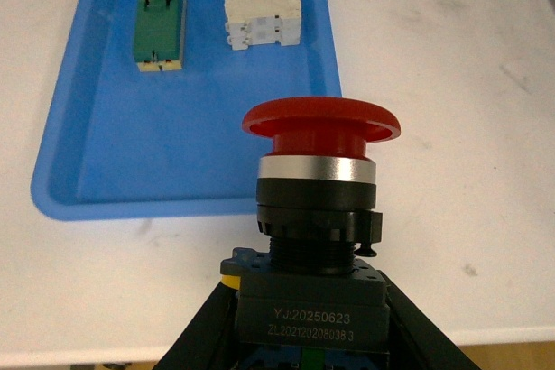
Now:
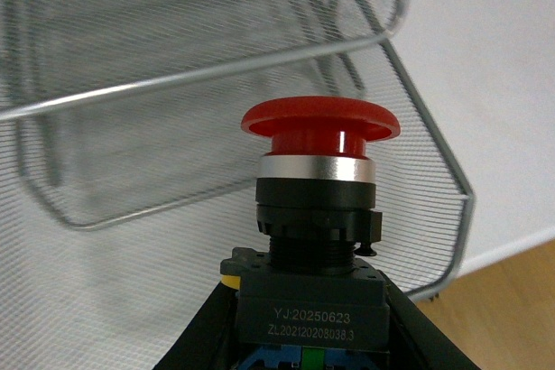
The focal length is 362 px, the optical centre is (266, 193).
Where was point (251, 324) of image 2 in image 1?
on the gripper
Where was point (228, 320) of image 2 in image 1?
on the gripper
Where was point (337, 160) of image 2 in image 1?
moved
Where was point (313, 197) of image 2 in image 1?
moved
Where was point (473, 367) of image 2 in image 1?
on the gripper
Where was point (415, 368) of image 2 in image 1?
on the gripper
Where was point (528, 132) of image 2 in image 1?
out of view
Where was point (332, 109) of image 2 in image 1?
on the gripper
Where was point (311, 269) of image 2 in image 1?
on the gripper
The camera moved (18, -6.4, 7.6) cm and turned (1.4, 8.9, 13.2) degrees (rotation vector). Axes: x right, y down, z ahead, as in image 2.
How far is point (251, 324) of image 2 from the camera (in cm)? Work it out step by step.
In image 1: it moves with the camera, so can't triangulate
Depth ≈ 7.3 cm
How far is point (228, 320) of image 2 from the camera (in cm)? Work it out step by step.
In image 1: it moves with the camera, so can't triangulate
Depth ≈ 7.7 cm
